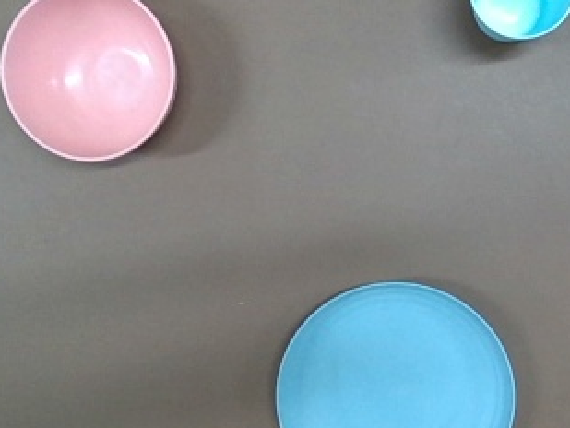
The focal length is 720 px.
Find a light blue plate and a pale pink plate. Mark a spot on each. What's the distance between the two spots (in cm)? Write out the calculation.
Light blue plate: at (395, 401), depth ≈ 61.6 cm
Pale pink plate: at (87, 63), depth ≈ 58.6 cm
Difference in the image plane ≈ 38.2 cm
Depth difference = 61.6 − 58.6 = 3.0 cm
Distance = √(difference in the image plane² + depth difference²) = √(38.2² + 3.0²) = 38.3 cm
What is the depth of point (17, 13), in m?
0.597
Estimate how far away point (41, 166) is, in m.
0.610
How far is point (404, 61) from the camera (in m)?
0.591
